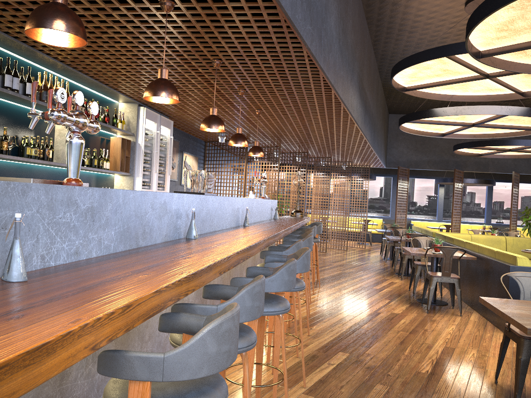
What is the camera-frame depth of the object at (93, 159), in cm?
567.6
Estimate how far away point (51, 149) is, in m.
4.808
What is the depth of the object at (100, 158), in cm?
581.0
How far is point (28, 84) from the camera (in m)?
4.414
